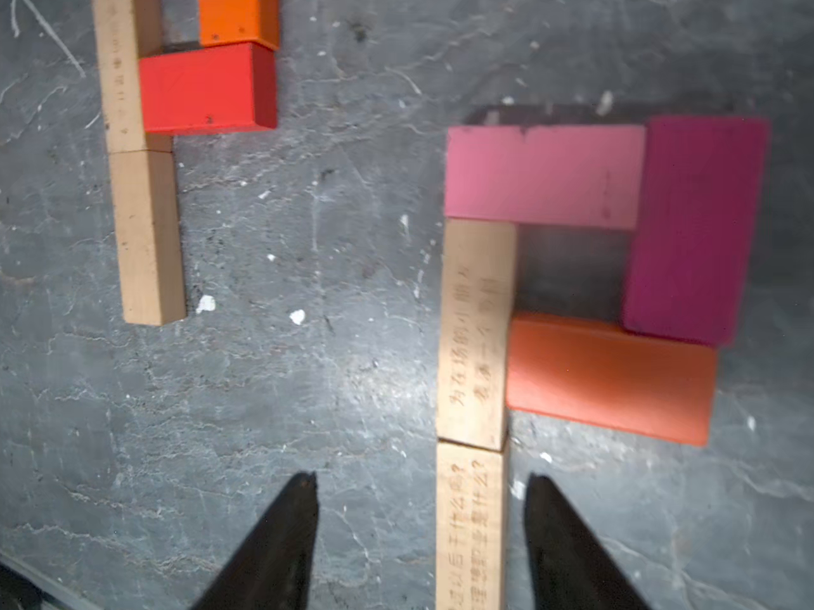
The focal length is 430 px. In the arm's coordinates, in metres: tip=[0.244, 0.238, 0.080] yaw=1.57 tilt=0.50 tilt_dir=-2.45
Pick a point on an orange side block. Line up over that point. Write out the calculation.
Orange side block: at (598, 375)
Going straight down, the gripper lands at: (484, 390)
Gap right in the picture ≈ 0.037 m
Gap up in the picture ≈ 0.010 m
Picture right, in the arm's axes = (cos(yaw), sin(yaw)) = (cos(1.57), sin(1.57)) = (0.001, 1.000)
Picture up, in the arm's axes = (-sin(yaw), cos(yaw)) = (-1.000, 0.001)
Move = gap right * picture right + gap up * picture up = 0.037 * (0.001, 1.000) + 0.010 * (-1.000, 0.001) = (-0.010, 0.037) m
Target = tip + move = (0.244, 0.238) + (-0.010, 0.037) = (0.234, 0.275) m
Distance to move = sqrt((-0.010)^2 + 0.037^2) = 0.038 m
Lined up before moving (within 0.02 m)? 0.038 >= 0.02, so no
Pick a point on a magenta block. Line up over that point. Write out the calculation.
Magenta block: at (704, 161)
Going straight down, the gripper lands at: (484, 390)
Gap right in the picture ≈ 0.062 m
Gap up in the picture ≈ 0.072 m
Picture right, in the arm's axes = (cos(yaw), sin(yaw)) = (cos(1.57), sin(1.57)) = (0.001, 1.000)
Picture up, in the arm's axes = (-sin(yaw), cos(yaw)) = (-1.000, 0.001)
Move = gap right * picture right + gap up * picture up = 0.062 * (0.001, 1.000) + 0.072 * (-1.000, 0.001) = (-0.072, 0.062) m
Target = tip + move = (0.244, 0.238) + (-0.072, 0.062) = (0.172, 0.300) m
Distance to move = sqrt((-0.072)^2 + 0.062^2) = 0.095 m
Lined up before moving (within 0.02 m)? 0.095 >= 0.02, so no
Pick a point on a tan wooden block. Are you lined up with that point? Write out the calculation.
Tan wooden block: at (479, 243)
Going straight down, the gripper lands at: (484, 390)
Gap right in the picture ≈ -0.002 m
Gap up in the picture ≈ 0.048 m
Picture right, in the arm's axes = (cos(yaw), sin(yaw)) = (cos(1.57), sin(1.57)) = (0.001, 1.000)
Picture up, in the arm's axes = (-sin(yaw), cos(yaw)) = (-1.000, 0.001)
Move = gap right * picture right + gap up * picture up = -0.002 * (0.001, 1.000) + 0.048 * (-1.000, 0.001) = (-0.048, -0.002) m
Target = tip + move = (0.244, 0.238) + (-0.048, -0.002) = (0.196, 0.236) m
Distance to move = sqrt((-0.048)^2 + (-0.002)^2) = 0.048 m
Lined up (within 0.02 m)? 0.048 >= 0.02, so no
